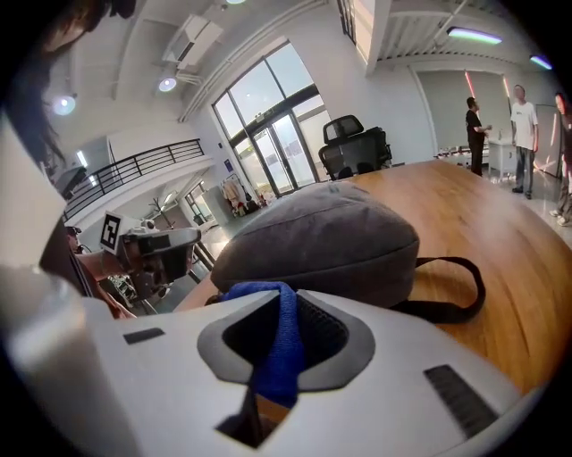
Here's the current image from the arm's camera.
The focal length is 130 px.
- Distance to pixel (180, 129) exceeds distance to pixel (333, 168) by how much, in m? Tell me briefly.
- Depth-wise, pixel (180, 129) exceeds pixel (333, 168) by 2.80 m.
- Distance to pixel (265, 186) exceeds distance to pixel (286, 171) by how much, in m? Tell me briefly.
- Depth-wise, pixel (265, 186) exceeds pixel (286, 171) by 0.68 m.
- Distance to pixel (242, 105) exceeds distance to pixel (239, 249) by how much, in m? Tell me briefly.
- Depth-wise, pixel (242, 105) exceeds pixel (239, 249) by 3.38 m.
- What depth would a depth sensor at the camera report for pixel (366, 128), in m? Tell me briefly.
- By my estimate, pixel (366, 128) is 2.49 m from the camera.
